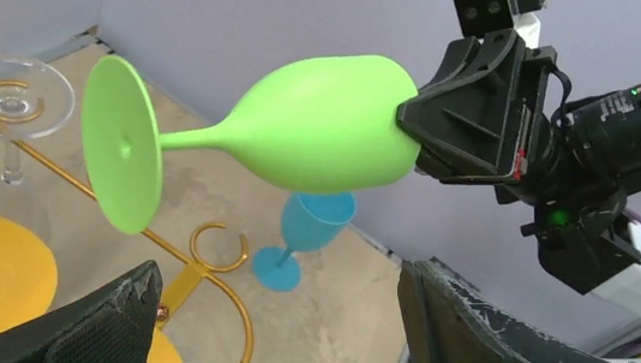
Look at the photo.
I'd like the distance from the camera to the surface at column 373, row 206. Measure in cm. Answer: 89.2 centimetres
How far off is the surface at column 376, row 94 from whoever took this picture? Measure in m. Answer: 0.282 metres
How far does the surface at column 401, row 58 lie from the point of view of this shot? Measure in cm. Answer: 73.9 centimetres
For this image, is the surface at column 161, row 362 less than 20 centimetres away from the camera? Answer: nope
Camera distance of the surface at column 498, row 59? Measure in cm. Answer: 32.7 centimetres
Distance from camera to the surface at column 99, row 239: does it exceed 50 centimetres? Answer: yep
